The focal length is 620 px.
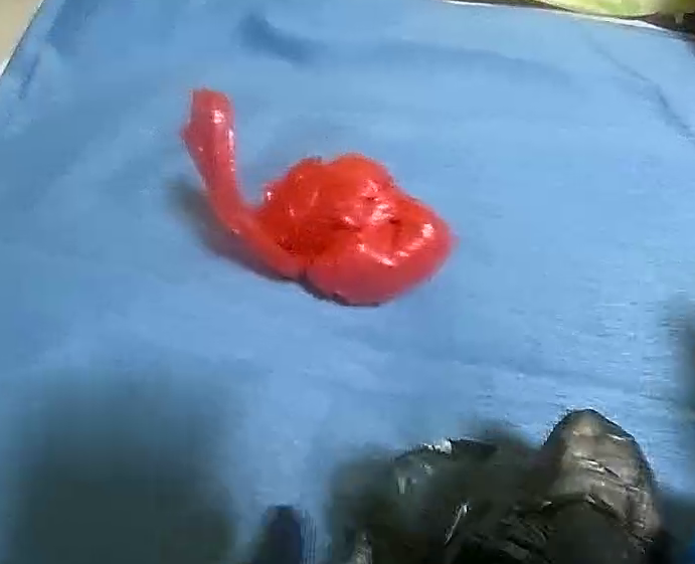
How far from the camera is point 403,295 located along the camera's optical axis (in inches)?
10.27

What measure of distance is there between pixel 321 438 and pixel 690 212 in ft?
0.80

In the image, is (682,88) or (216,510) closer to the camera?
(216,510)

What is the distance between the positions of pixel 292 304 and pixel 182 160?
0.463ft

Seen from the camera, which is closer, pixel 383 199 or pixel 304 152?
pixel 383 199

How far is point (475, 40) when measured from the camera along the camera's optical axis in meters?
0.49

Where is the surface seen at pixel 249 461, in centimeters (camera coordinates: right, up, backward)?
(-3.4, -6.0, -20.1)

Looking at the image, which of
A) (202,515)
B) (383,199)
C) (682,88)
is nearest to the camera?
(202,515)

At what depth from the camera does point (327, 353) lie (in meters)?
0.24

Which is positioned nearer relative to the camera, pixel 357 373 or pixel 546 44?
pixel 357 373

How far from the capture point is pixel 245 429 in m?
0.21

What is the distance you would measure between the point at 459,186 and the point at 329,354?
0.13m

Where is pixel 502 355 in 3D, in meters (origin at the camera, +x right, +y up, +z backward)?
(0.060, -0.028, -0.234)

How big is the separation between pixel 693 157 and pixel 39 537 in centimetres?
41.2

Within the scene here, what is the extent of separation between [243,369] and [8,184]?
0.23m

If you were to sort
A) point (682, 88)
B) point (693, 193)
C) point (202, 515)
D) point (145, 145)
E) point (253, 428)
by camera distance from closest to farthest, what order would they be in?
point (202, 515)
point (253, 428)
point (693, 193)
point (145, 145)
point (682, 88)

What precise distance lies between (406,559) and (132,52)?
1.464 feet

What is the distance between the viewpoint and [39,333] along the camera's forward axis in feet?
0.81

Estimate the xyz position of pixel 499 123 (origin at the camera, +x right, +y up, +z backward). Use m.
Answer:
(0.094, 0.103, -0.378)

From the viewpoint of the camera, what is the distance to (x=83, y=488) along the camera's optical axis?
0.631ft

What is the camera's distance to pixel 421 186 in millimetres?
321

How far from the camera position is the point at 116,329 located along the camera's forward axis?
0.25 metres

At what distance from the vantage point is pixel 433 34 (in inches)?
19.40
